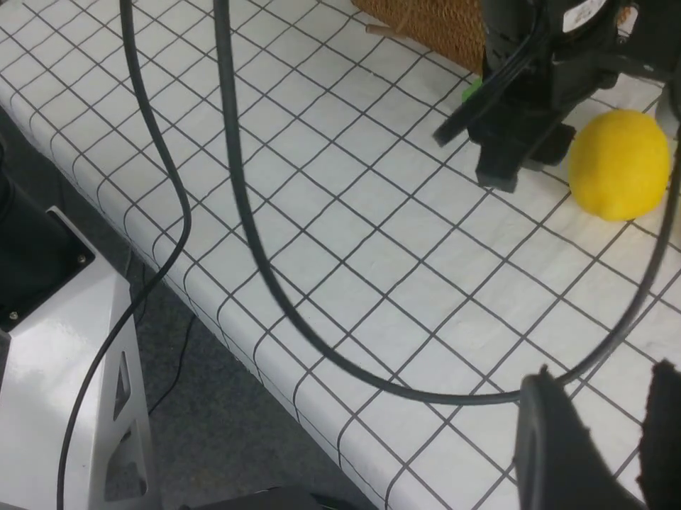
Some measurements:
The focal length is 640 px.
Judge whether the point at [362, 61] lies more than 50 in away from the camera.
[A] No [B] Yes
A
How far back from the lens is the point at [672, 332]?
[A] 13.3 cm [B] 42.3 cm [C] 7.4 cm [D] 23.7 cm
B
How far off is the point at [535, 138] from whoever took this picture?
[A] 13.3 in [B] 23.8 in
A
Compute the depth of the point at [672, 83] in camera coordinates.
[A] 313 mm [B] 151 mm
A
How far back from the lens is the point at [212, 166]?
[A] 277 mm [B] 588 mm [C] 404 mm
B
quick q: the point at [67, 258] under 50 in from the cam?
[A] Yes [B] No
A
